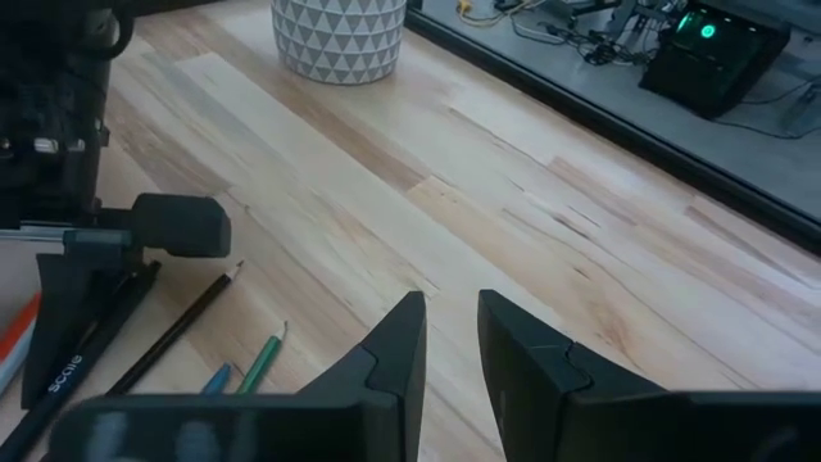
Aligning the claw with the green pencil at x=258, y=371 in the tool frame takes 0.092 m to the left and 0.090 m down.
The lateral offset of the slim dark stick at x=146, y=361 from the gripper fingertips is 0.149 m to the left.
The lateral offset of the black pencil at x=126, y=307 from the gripper fingertips is 0.170 m to the left.
